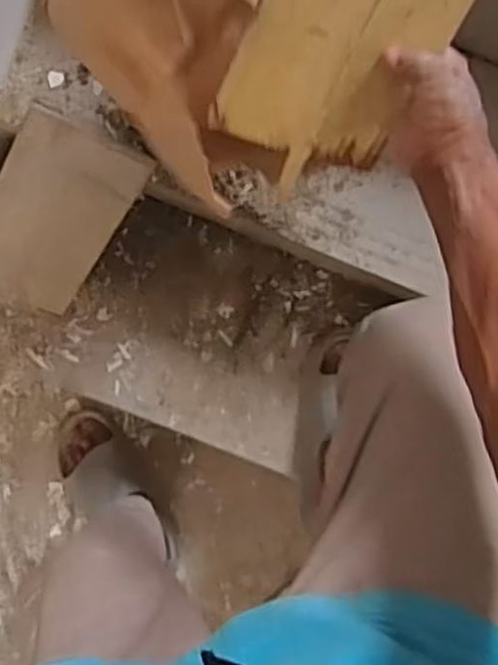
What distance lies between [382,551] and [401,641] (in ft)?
0.25

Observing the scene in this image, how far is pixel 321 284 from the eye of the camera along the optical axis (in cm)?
103.8

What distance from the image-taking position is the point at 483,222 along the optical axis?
508 mm

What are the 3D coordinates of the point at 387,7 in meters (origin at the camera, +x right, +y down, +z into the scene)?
(0.101, -0.237, 0.539)

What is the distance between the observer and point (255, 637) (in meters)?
0.47

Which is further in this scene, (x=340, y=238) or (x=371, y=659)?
(x=340, y=238)

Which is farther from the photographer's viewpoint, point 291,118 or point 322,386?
point 322,386

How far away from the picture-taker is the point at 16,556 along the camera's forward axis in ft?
4.39

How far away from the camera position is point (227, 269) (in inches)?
39.68

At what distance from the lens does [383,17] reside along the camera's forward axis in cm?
54.4

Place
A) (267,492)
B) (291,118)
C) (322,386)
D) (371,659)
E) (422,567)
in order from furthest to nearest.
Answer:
1. (267,492)
2. (322,386)
3. (291,118)
4. (422,567)
5. (371,659)

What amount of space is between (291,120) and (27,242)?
43.8 centimetres

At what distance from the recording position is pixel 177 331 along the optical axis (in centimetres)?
100.9

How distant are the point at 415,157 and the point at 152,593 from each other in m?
0.43

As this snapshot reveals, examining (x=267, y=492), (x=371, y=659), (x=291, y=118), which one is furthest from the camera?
(x=267, y=492)

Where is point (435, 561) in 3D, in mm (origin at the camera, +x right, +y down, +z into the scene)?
(113, 140, 523)

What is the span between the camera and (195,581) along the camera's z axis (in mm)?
1222

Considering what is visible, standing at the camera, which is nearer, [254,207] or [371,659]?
[371,659]

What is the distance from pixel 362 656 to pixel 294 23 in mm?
406

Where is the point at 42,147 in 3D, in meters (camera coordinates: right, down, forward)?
(-0.228, -0.204, 0.789)

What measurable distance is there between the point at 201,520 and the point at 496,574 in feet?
2.51

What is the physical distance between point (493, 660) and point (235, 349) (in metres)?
0.60

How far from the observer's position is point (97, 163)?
31.68 inches
